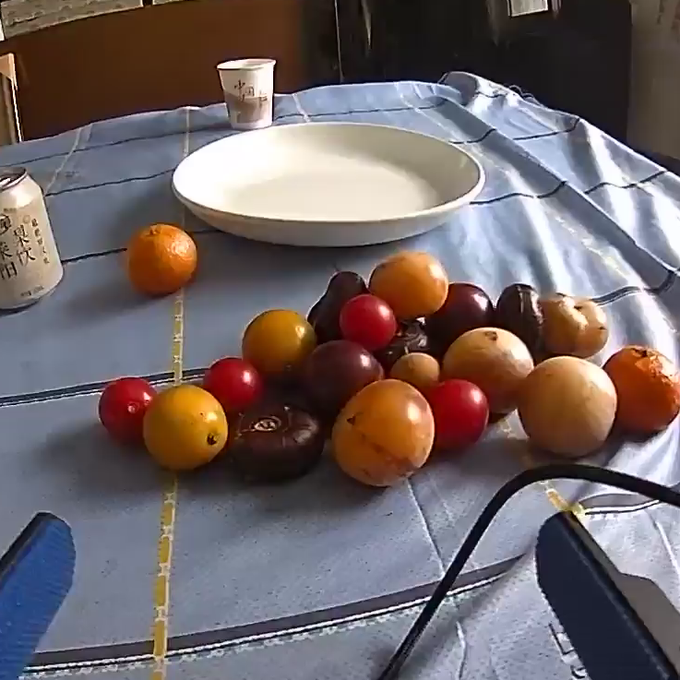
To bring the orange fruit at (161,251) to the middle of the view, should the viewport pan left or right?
left

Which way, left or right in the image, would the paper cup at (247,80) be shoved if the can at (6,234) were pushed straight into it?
right

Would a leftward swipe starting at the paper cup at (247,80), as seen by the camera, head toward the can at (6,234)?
yes

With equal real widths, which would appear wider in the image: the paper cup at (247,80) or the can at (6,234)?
the can

